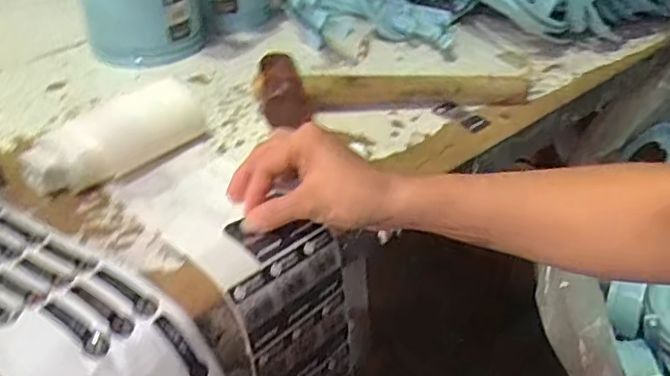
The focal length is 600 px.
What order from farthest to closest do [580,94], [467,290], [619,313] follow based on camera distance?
1. [467,290]
2. [619,313]
3. [580,94]

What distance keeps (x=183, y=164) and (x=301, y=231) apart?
0.141m

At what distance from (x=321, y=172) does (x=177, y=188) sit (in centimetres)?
13.1

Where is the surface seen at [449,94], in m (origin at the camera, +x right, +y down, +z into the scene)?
(0.116, -0.095, 0.602)

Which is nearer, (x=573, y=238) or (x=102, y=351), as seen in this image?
(x=102, y=351)

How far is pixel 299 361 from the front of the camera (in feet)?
1.506

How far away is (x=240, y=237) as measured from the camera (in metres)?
0.446

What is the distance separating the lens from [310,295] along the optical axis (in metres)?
0.452

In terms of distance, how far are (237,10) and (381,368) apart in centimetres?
64.0

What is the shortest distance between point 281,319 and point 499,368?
78.5 cm

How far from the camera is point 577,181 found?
0.412m

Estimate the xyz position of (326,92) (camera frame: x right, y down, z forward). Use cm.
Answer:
(-0.9, -9.6, 60.1)

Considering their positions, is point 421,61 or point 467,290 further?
point 467,290

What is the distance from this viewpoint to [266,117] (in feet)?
1.850

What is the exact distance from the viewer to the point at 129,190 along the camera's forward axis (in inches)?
19.16

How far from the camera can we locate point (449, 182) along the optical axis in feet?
1.390

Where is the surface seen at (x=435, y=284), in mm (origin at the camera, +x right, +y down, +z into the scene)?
(173, 166, 1024)

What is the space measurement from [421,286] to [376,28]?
0.481 meters

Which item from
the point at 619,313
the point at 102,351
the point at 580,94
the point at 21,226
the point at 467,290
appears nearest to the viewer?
the point at 102,351

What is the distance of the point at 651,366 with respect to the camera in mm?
760

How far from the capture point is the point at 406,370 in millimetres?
1054

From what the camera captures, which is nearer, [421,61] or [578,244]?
[578,244]

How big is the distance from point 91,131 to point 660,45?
2.539 ft
